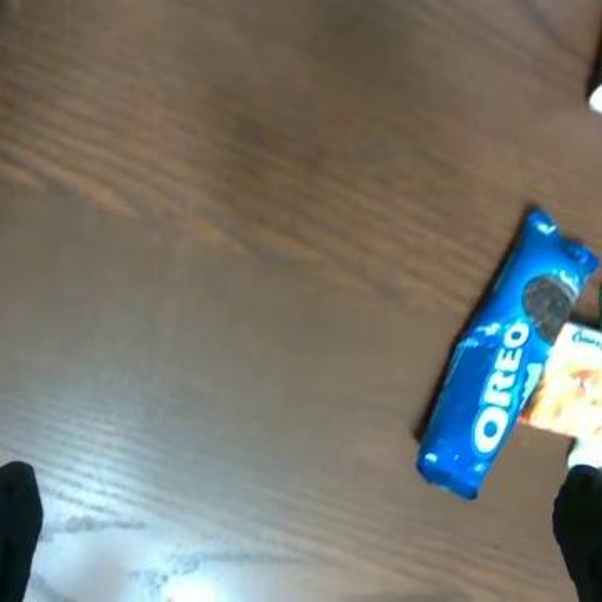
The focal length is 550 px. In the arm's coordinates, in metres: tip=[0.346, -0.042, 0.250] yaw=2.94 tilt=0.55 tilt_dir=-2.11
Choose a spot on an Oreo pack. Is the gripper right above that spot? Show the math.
Oreo pack: at (504, 355)
Going straight down, the gripper lands at: (212, 376)
Offset right in the picture ≈ 0.183 m
Offset up in the picture ≈ 0.016 m
Picture right, in the arm's axes = (cos(yaw), sin(yaw)) = (cos(2.94), sin(2.94)) = (-0.980, 0.200)
Picture up, in the arm's axes = (-sin(yaw), cos(yaw)) = (-0.200, -0.980)
Move = offset right × picture right + offset up × picture up = 0.183 × (-0.980, 0.200) + 0.016 × (-0.200, -0.980) = (-0.183, 0.021) m
New position = tip + move = (0.346, -0.042) + (-0.183, 0.021) = (0.163, -0.021) m
Length of the move = √((-0.183)² + 0.021²) = 0.184 m
Lined up (within 0.02 m)? 0.184 ≥ 0.02, so no
